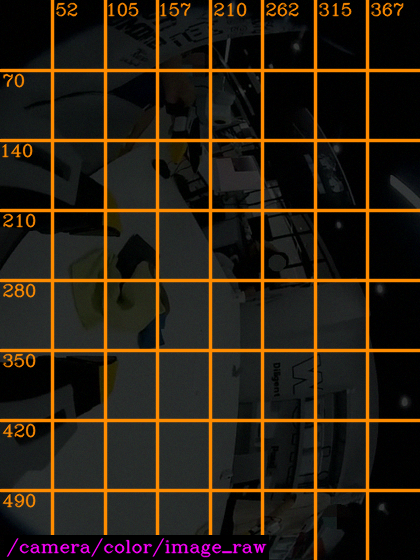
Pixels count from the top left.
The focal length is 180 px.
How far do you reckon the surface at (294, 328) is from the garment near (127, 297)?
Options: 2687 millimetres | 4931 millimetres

2687 millimetres

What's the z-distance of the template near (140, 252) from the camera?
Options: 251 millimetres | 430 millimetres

430 millimetres

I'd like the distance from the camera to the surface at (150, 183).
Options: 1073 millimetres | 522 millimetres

522 millimetres

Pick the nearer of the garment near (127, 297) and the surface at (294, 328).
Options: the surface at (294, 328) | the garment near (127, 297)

the garment near (127, 297)

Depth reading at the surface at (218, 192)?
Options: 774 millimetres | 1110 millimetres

774 millimetres

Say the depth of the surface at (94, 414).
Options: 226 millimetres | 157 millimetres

226 millimetres

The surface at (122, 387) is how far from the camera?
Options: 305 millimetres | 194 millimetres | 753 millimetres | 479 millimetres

305 millimetres

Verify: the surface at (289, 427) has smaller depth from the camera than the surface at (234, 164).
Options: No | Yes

No

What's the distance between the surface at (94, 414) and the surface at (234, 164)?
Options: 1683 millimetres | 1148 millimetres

1148 millimetres

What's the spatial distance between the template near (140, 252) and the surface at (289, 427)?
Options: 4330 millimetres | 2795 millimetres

2795 millimetres

